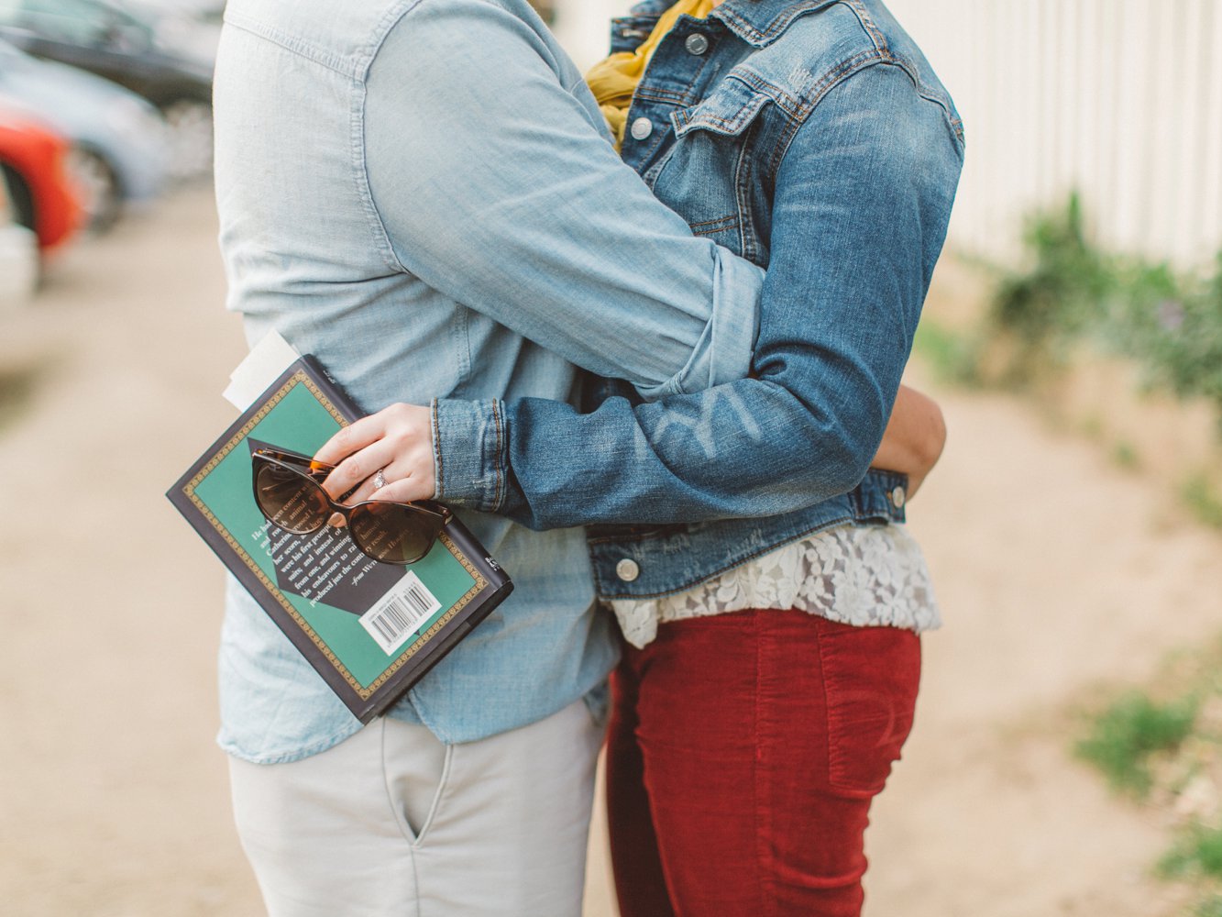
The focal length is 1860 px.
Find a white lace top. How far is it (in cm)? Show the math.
Pixel: (809, 586)
Opposite edges: (613, 608), (927, 572)
Size in the image = √((927 − 613)² + (608 − 572)²) = 316 px
Physical size ≈ 23.7 cm
Distance from the camera = focal length × physical size ÷ size in the image = 1860 × 23.7 ÷ 316 = 139.5 cm
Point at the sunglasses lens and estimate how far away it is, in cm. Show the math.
Pixel: (393, 531)
Opposite edges: (349, 524), (437, 536)
Size in the image = √((437 − 349)² + (536 − 524)²) = 89 px
Physical size ≈ 6.2 cm
Distance from the camera = focal length × physical size ÷ size in the image = 1860 × 6.2 ÷ 89 = 129.6 cm
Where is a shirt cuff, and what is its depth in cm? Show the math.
Pixel: (721, 333)
Opposite edges: (688, 392), (755, 266)
Size in the image = √((755 − 688)² + (392 − 266)²) = 143 px
Physical size ≈ 9.8 cm
Distance from the camera = focal length × physical size ÷ size in the image = 1860 × 9.8 ÷ 143 = 127.5 cm
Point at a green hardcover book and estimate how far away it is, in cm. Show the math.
Pixel: (327, 564)
Opposite edges: (225, 432), (432, 666)
Size in the image = √((432 − 225)² + (666 − 432)²) = 312 px
Physical size ≈ 21.9 cm
Distance from the camera = focal length × physical size ÷ size in the image = 1860 × 21.9 ÷ 312 = 130.6 cm
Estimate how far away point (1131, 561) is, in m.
3.19
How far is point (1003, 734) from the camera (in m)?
2.75
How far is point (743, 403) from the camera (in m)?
1.26
